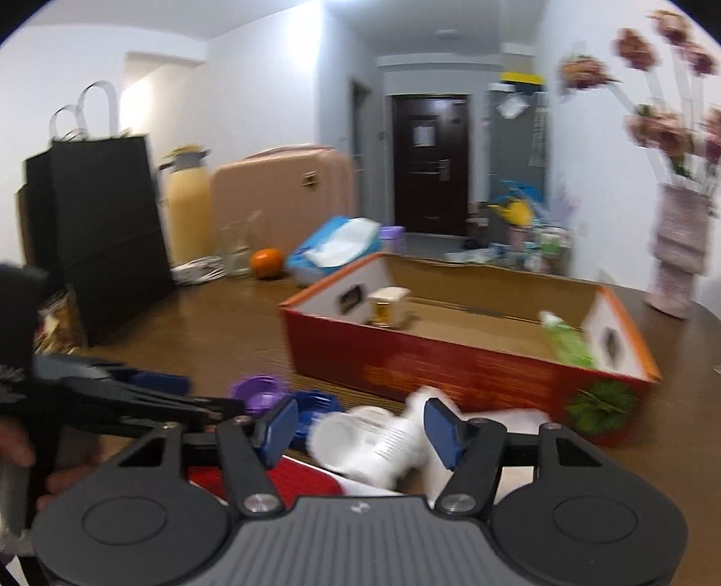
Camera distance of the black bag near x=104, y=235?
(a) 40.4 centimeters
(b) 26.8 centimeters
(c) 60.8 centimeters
a

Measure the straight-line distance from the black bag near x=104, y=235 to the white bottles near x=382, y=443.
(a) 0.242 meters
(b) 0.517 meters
b

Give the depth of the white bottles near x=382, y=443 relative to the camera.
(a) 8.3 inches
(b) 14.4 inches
a

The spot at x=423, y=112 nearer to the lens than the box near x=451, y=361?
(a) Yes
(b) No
b

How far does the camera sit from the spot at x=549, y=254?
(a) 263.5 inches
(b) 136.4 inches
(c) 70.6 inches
c

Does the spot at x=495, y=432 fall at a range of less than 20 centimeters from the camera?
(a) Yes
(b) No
a

